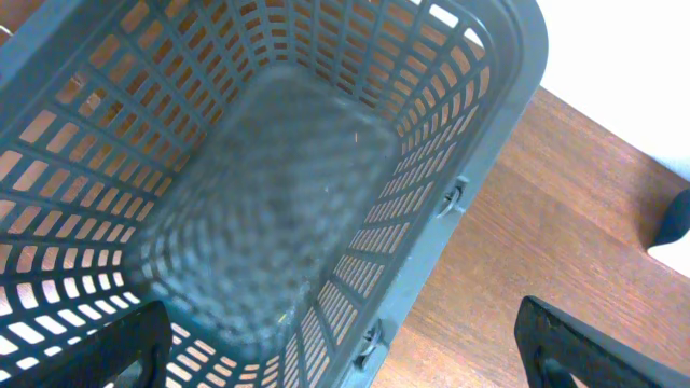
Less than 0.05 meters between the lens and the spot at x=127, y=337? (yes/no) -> no
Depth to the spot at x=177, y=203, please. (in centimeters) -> 45.9 centimeters
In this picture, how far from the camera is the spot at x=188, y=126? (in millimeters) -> 423 millimeters
